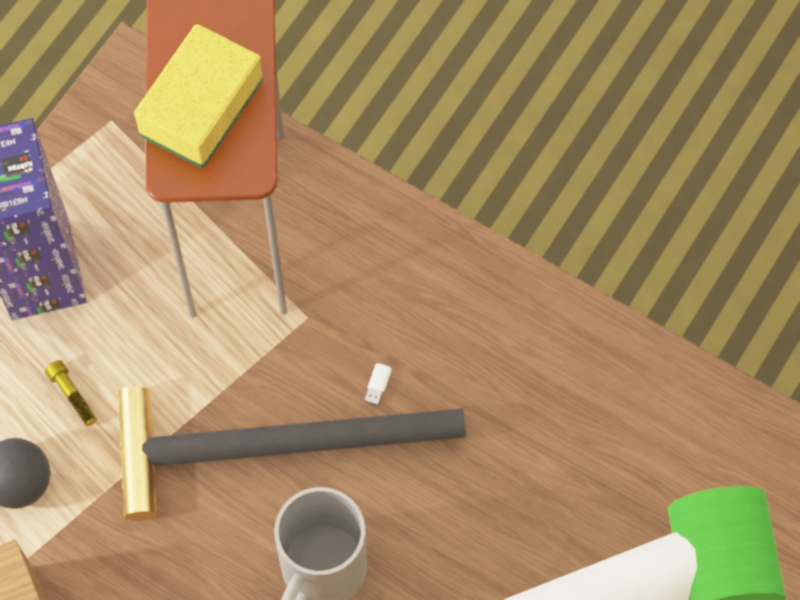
The USB stick at pixel (377, 384) closer than the sponge at pixel (199, 96)?
[A] Yes
[B] No
Answer: B
How far does the bolt at pixel (70, 391) lie from the point of view of this shot?
[A] 1.12 meters
[B] 1.72 meters
Answer: B
For my depth test, please say which of the point at (139, 17) and the point at (17, 586) is the farther object.
[A] the point at (17, 586)
[B] the point at (139, 17)
Answer: B
Using depth, how far is the sponge at pixel (199, 96) from the USB stick at pixel (377, 384)?
[A] 0.19 meters
[B] 0.66 meters
[C] 0.35 meters
Answer: C
Which sits further from the lens, the hammer at pixel (254, 442) or the point at (494, 145)?
[A] the hammer at pixel (254, 442)
[B] the point at (494, 145)
Answer: B
distance camera the point at (187, 131)
[A] 0.95 meters
[B] 0.61 meters
[C] 1.48 meters
Answer: C
